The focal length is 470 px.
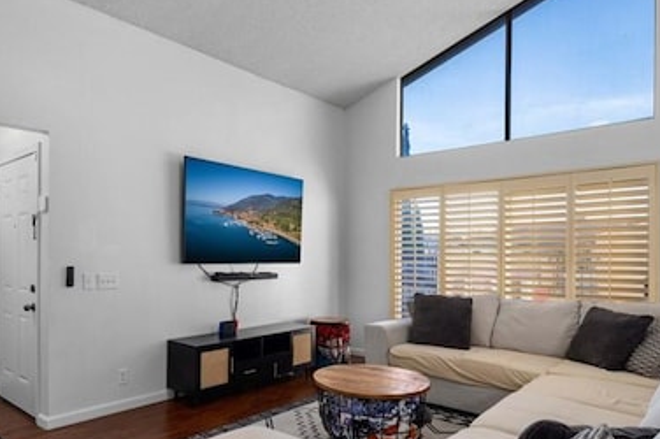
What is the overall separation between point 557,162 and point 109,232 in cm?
397

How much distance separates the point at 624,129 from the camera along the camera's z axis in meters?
4.43

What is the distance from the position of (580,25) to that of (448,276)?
253cm

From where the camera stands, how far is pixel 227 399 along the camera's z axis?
3910mm

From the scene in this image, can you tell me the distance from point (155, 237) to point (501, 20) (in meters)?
3.99

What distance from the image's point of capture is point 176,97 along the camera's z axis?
13.5ft

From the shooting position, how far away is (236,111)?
4.72 metres

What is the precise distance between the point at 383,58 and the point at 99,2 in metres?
2.90

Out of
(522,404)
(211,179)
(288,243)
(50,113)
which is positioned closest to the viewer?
(522,404)

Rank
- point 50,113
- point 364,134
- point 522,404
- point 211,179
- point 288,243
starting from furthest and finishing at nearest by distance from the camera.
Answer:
point 364,134 → point 288,243 → point 211,179 → point 50,113 → point 522,404

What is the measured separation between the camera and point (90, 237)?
3.41 m

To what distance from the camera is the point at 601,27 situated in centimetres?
465

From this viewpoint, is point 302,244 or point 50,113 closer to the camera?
point 50,113

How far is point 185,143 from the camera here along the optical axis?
4.18 meters

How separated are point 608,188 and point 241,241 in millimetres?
3234

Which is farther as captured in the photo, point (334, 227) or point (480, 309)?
point (334, 227)

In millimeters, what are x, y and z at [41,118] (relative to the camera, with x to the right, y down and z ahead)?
(-2044, -711, 3162)

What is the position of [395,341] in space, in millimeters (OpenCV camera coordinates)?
(547, 1081, 4187)

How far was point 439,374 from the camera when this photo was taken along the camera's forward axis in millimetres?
3810

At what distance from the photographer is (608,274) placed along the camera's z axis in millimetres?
4390

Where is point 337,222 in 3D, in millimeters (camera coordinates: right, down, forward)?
(55, 56, 6053)

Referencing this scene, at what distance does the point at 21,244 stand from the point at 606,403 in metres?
4.13

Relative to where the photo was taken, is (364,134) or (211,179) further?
(364,134)
